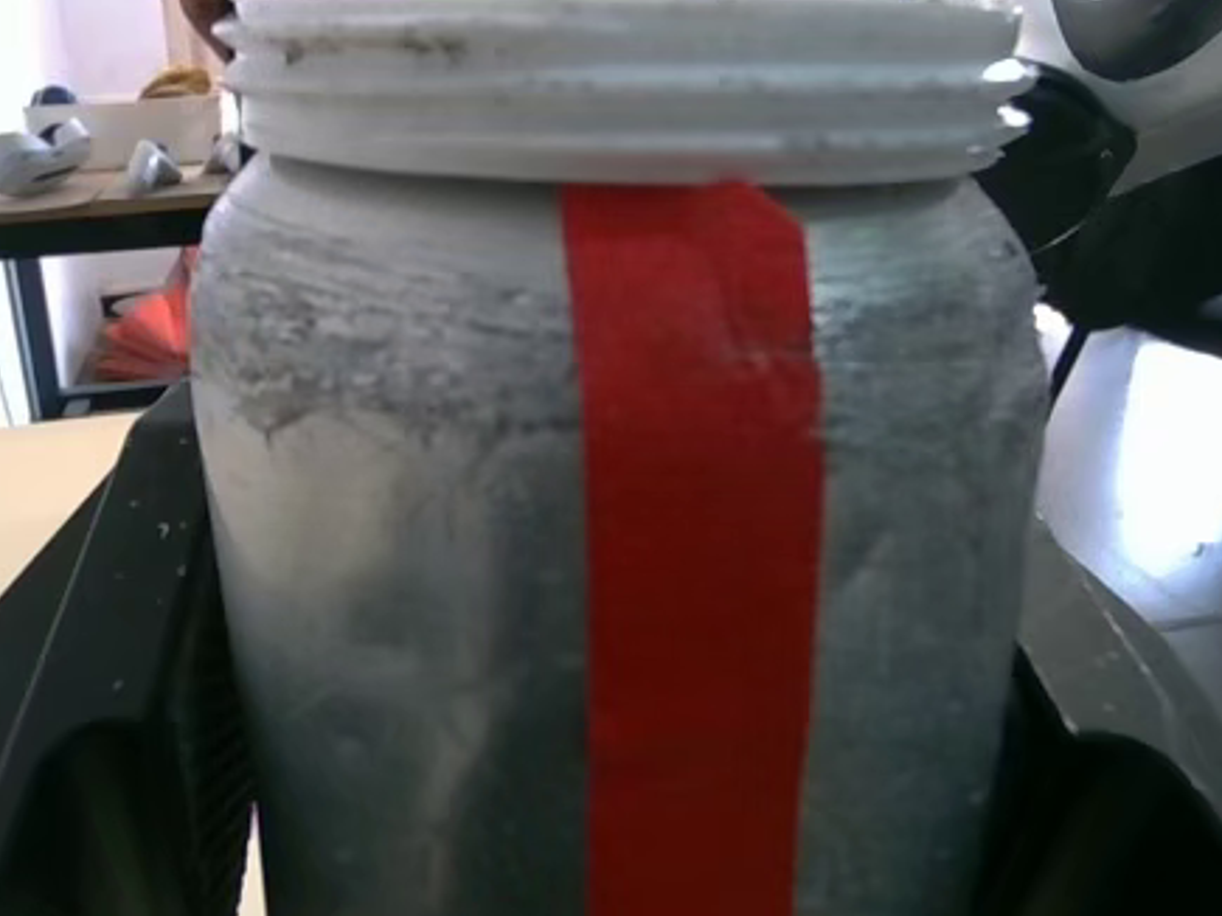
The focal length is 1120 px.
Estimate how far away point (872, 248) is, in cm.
5.9
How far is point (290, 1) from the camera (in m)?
0.061
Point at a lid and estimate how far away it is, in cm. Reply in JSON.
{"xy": [521, 85], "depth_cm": 5.7}
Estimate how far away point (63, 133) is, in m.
1.171
